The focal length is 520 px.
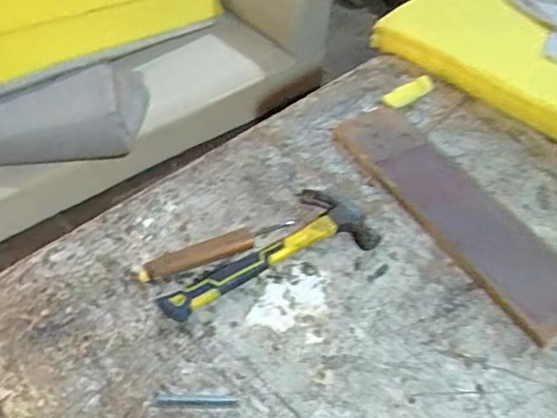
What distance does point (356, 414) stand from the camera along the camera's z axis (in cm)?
54.5

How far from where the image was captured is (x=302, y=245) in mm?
669

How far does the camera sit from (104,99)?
5.037 ft

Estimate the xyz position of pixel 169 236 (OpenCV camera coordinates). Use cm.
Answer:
(-14.1, 3.6, 67.9)

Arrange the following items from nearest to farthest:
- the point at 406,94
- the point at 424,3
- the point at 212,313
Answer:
the point at 212,313 → the point at 406,94 → the point at 424,3

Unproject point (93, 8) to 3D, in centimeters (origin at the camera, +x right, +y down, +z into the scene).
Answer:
(-65.6, -71.1, 185.8)

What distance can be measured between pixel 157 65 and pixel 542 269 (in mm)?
1555

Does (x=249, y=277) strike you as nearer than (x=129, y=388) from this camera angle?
No

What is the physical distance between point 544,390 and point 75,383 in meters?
0.501

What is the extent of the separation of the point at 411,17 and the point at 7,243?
1232 millimetres

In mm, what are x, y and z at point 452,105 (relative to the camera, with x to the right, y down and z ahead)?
(288, -171, 866)

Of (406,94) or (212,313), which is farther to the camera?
(406,94)

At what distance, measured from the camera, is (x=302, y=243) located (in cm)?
67.1

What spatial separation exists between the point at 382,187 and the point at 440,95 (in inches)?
9.48

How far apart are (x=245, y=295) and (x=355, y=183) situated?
0.243 meters

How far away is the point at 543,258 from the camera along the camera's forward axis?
68.1 cm

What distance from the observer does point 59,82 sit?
1.522m

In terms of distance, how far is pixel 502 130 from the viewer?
845mm

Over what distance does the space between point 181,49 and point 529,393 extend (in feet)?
5.519

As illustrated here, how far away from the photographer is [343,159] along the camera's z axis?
78.6 cm

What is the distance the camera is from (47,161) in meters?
1.541

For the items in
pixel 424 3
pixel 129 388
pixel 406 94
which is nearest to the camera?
pixel 129 388

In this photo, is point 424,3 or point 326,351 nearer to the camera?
point 326,351
